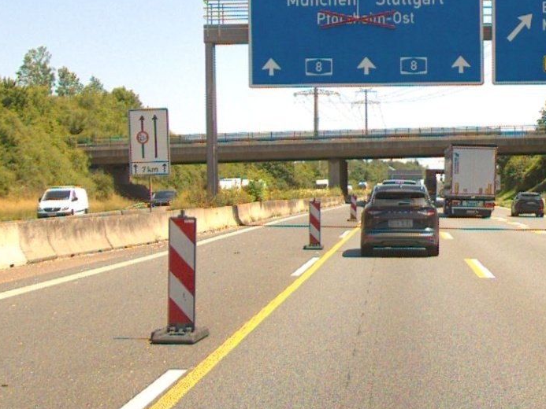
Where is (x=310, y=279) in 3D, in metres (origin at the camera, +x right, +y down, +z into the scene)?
(0.66, 1.24, 22.08)

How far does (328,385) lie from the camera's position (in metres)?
10.1

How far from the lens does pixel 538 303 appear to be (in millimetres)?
17391

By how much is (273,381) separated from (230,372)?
762 mm

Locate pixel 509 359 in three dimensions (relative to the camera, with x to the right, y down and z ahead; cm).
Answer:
(213, 135, 1139)

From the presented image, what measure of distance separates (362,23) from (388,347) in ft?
126

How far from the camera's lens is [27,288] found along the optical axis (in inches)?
794

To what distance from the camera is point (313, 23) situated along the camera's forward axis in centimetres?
5048

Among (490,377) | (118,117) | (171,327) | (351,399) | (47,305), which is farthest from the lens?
(118,117)

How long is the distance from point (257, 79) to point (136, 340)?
37.9m

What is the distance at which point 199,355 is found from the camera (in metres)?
12.3

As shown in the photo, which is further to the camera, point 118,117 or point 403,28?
point 403,28

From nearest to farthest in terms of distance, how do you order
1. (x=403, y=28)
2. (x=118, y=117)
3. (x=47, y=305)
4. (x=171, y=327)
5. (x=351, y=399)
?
(x=351, y=399)
(x=171, y=327)
(x=47, y=305)
(x=118, y=117)
(x=403, y=28)

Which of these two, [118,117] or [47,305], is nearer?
[47,305]

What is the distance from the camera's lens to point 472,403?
9.14 m

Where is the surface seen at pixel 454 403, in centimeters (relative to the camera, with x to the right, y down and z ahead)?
(130, 136, 908)

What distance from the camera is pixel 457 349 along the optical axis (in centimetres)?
1240

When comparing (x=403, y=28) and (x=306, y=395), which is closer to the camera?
(x=306, y=395)

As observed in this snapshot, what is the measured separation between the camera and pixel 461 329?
14069 millimetres

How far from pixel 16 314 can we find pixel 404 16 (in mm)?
36194

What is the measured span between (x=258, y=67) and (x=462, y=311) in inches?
1390

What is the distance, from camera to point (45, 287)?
2025cm

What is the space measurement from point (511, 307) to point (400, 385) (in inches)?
274
